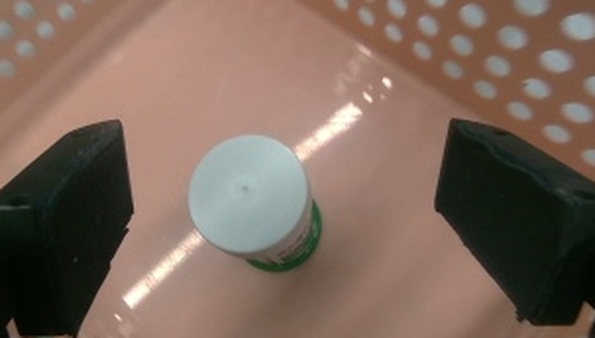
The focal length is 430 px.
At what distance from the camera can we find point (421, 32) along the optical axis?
0.579 ft

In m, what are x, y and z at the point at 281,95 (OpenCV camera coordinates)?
(-0.008, -0.036, 0.210)

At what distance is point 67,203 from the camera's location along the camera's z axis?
7.2 centimetres

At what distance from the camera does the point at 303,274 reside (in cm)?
18.0

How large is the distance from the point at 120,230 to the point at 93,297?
1.9cm

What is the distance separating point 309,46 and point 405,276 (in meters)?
0.119

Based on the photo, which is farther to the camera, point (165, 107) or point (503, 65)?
point (165, 107)

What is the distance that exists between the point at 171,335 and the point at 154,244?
41 mm

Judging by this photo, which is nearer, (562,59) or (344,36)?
(562,59)

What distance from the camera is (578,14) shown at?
12.5 centimetres

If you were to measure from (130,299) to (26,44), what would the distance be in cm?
14.6

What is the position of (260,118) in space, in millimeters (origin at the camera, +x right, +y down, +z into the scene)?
(-19, -24, 208)

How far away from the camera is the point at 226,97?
8.44 inches

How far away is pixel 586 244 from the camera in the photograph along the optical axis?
7.4cm

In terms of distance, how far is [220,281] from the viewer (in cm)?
18.3

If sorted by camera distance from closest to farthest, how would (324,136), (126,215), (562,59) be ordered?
(126,215)
(562,59)
(324,136)

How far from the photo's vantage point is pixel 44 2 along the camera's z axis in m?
0.210

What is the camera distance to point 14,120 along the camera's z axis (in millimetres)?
229

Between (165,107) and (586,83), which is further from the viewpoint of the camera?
(165,107)

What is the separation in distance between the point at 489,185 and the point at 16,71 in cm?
23.8

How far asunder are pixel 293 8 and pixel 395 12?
67mm

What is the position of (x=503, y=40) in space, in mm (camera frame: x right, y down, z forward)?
(69, -44, 150)

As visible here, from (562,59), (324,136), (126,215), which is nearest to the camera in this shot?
(126,215)
